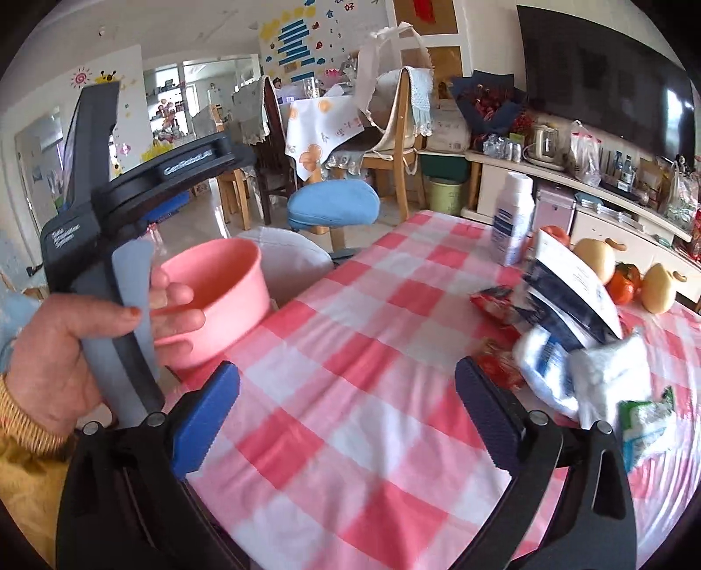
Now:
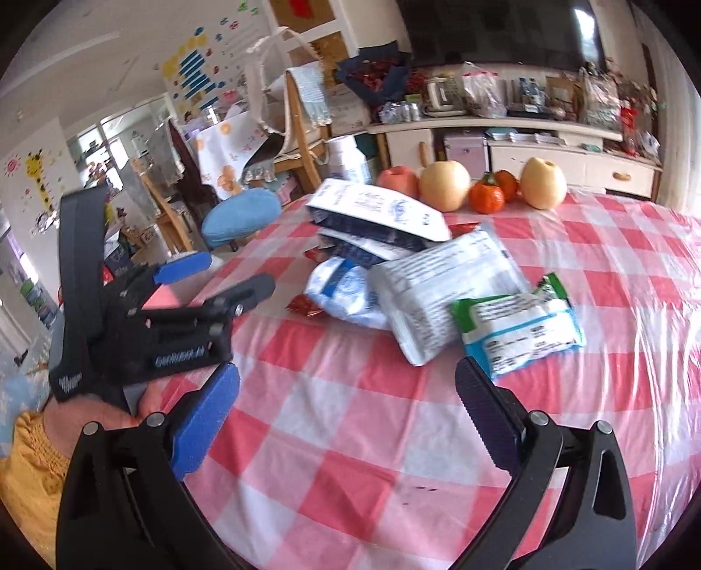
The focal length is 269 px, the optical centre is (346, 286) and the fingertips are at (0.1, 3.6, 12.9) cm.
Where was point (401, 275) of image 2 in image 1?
[599, 368]
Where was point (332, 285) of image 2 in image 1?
[545, 362]
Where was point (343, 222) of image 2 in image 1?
[555, 289]
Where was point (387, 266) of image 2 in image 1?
[589, 355]
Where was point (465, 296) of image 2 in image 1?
[629, 397]
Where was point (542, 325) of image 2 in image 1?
[664, 432]
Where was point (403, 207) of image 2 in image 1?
[600, 293]
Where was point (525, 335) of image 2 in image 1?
[656, 438]
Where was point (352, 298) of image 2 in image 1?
[555, 380]
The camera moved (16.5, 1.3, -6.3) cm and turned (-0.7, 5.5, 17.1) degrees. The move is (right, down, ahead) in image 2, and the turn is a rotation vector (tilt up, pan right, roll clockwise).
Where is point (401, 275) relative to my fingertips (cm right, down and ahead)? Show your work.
Match in image 1: (599, 368)
Lens distortion: too large to triangulate
Depth ≈ 22.9 cm
Right of the camera = (x − centre x) × depth ÷ focal length = (401 − 346) × 22.9 ÷ 269 = 4.7 cm
Down from the camera = (y − centre y) × depth ÷ focal length = (275 − 286) × 22.9 ÷ 269 = -0.9 cm
Offset = (right, down, depth) − fingertips = (4.7, -0.9, 22.9) − (0.1, 3.6, 12.9) = (4.6, -4.5, 10.0) cm
Would closing now pinch that exact spot? no
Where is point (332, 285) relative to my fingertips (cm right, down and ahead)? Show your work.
Match in image 1: (545, 362)
Lens distortion: too large to triangulate
Depth ≈ 24.4 cm
Right of the camera = (x − centre x) × depth ÷ focal length = (332 − 346) × 24.4 ÷ 269 = -1.3 cm
Down from the camera = (y − centre y) × depth ÷ focal length = (285 − 286) × 24.4 ÷ 269 = -0.1 cm
Offset = (right, down, depth) − fingertips = (-1.3, -0.1, 24.4) − (0.1, 3.6, 12.9) = (-1.4, -3.7, 11.5) cm
Would closing now pinch that exact spot? no
